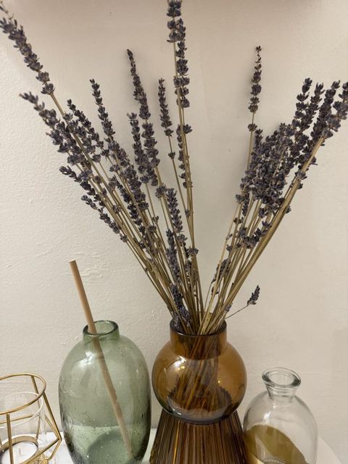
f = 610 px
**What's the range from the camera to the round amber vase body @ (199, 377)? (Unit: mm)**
553

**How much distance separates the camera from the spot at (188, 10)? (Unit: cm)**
57.8

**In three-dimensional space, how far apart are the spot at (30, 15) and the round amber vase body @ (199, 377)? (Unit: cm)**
37.1

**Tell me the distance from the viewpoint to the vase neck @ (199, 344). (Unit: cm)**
55.3

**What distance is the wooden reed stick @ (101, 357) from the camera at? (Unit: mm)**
584

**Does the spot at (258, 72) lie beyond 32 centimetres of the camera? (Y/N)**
Y

